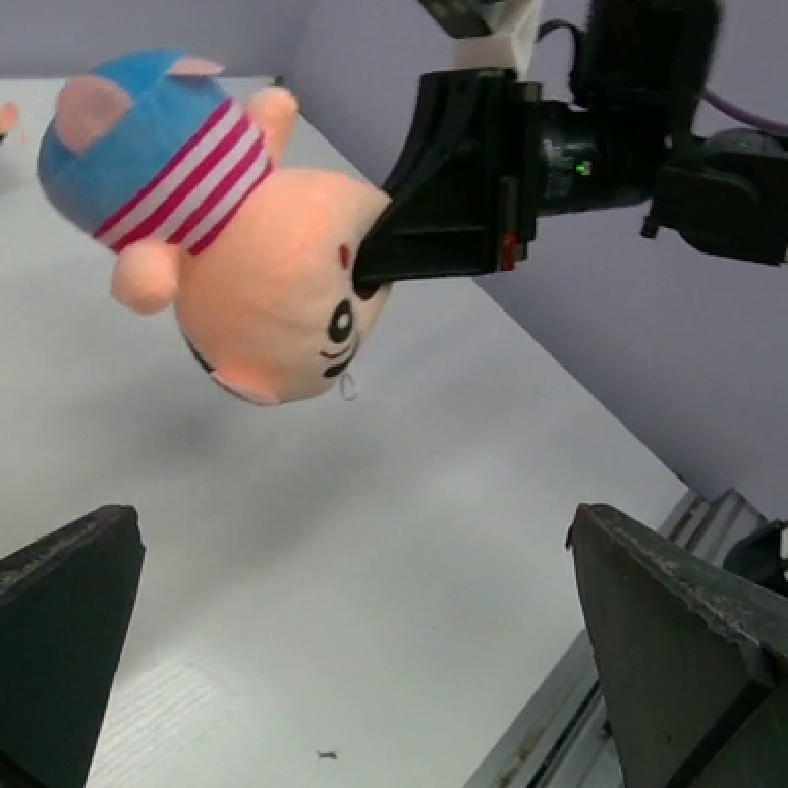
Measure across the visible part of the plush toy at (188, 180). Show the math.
Actual span ≈ 15.8 cm
Opposite edges: (88, 74), (353, 356)
Span in pixels = √((353 - 88)² + (356 - 74)²) = 387 px
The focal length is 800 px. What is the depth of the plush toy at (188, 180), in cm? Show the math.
Depth = focal length × actual span / span in pixels = 800 × 15.8 / 387 = 32.7 cm
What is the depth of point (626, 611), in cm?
11.7
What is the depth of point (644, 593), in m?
0.108
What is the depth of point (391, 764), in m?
0.473
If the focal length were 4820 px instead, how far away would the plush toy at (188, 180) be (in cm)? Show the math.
Depth = focal length × actual span / span in pixels = 4820 × 15.8 / 387 = 196.8 cm
